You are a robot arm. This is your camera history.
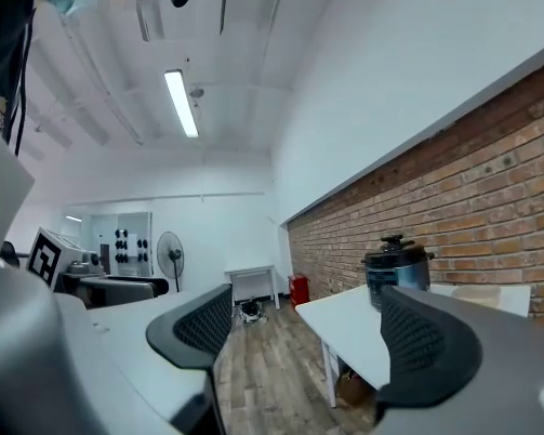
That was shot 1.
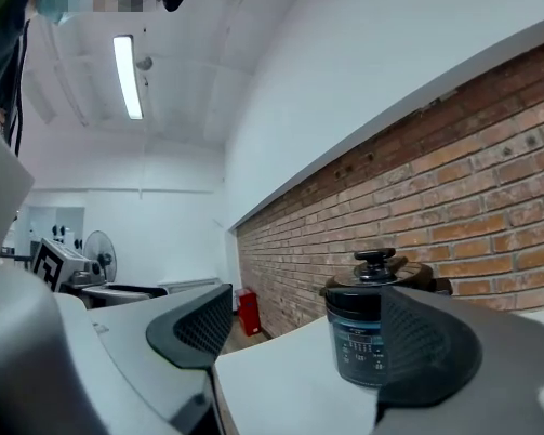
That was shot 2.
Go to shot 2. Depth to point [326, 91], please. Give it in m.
Roughly 0.58 m from the viewpoint.
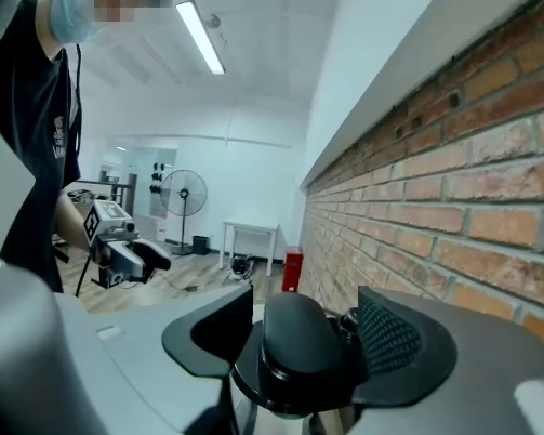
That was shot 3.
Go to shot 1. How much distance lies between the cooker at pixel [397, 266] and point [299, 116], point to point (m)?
About 1.89 m apart.
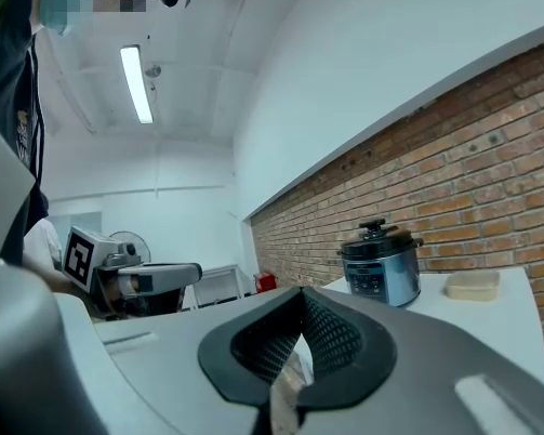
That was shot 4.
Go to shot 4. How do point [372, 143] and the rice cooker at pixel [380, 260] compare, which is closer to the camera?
The nearer one is the rice cooker at pixel [380, 260].
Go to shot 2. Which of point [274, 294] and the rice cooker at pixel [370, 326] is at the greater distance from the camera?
I think point [274, 294].
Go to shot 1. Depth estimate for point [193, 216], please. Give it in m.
Close to 3.06 m.
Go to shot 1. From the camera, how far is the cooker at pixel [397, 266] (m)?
Depth: 0.43 m.
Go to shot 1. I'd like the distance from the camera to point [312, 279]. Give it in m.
The camera is 2.08 m from point [312, 279].
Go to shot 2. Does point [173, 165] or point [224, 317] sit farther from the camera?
That would be point [173, 165].
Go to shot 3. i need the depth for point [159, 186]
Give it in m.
Roughly 3.04 m from the viewpoint.
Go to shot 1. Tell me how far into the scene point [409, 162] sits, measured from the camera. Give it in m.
I'd estimate 0.62 m.
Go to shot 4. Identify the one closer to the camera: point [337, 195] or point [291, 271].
That's point [337, 195].
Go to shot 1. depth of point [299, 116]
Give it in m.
It's 1.72 m away.
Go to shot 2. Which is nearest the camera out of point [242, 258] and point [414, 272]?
That would be point [414, 272].
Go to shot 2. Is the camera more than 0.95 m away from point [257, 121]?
Yep.
